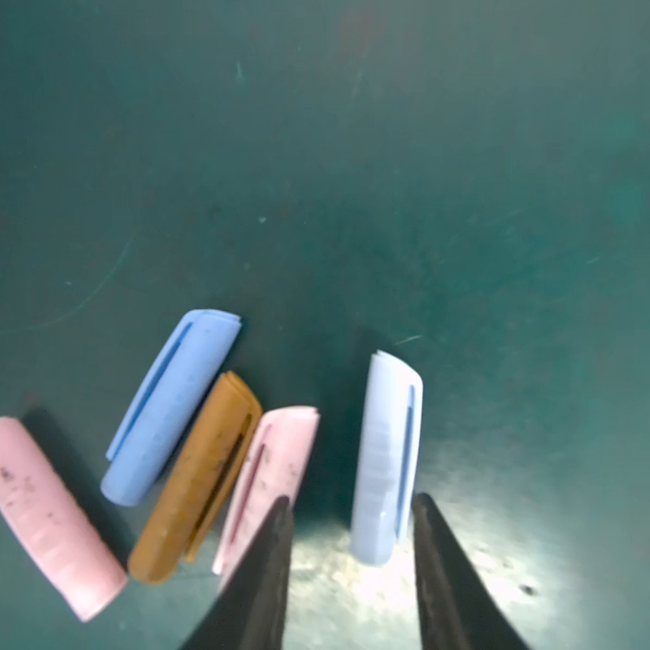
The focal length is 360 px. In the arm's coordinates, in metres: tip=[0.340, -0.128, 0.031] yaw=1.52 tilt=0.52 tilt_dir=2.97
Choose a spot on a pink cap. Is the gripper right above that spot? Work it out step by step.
Pink cap: at (51, 526)
Where the gripper would land: (340, 481)
Offset right in the picture ≈ -0.084 m
Offset up in the picture ≈ -0.006 m
Picture right, in the arm's axes = (cos(yaw), sin(yaw)) = (cos(1.52), sin(1.52)) = (0.051, 0.999)
Picture up, in the arm's axes = (-sin(yaw), cos(yaw)) = (-0.999, 0.051)
Move = offset right × picture right + offset up × picture up = -0.084 × (0.051, 0.999) + (-0.006) × (-0.999, 0.051) = (0.002, -0.084) m
Goal = tip + move = (0.340, -0.128) + (0.002, -0.084) = (0.342, -0.212) m
Distance to move = √(0.002² + (-0.084)²) = 0.084 m
Lined up (within 0.02 m)? 0.084 ≥ 0.02, so no
